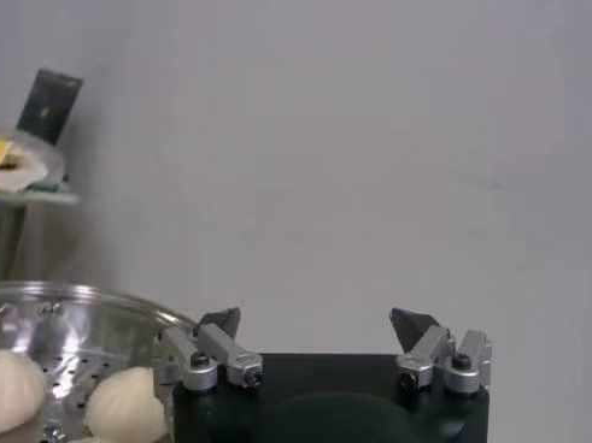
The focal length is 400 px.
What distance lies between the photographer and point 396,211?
18.60 inches

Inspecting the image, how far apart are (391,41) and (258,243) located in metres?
0.344

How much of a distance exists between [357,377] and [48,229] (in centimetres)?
141.0

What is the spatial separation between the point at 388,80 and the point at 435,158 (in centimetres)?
12.5

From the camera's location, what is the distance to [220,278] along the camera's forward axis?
0.685 metres

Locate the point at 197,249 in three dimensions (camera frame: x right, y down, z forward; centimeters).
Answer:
(-18.4, 5.3, 73.7)

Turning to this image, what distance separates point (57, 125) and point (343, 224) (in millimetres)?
1009

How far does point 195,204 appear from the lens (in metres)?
0.754

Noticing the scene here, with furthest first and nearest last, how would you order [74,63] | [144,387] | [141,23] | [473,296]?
1. [74,63]
2. [141,23]
3. [473,296]
4. [144,387]

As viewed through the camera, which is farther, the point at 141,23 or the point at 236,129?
the point at 141,23

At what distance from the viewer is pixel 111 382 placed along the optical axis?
0.355 m

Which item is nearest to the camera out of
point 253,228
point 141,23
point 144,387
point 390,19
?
point 144,387

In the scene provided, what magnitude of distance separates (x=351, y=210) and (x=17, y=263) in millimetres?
1488

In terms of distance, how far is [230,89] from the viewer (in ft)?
2.342

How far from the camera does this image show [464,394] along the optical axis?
0.480 ft

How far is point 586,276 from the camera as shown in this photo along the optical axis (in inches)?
13.47

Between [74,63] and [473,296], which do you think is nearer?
[473,296]

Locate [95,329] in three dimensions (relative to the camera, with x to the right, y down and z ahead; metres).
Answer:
(-0.226, 0.122, 0.443)

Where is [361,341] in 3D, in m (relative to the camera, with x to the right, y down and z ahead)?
(0.081, 0.149, 0.488)

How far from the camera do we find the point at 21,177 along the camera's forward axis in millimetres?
801

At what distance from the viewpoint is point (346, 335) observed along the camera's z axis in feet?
1.647

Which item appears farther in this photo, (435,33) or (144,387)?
(435,33)

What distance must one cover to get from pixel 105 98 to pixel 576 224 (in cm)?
112.2
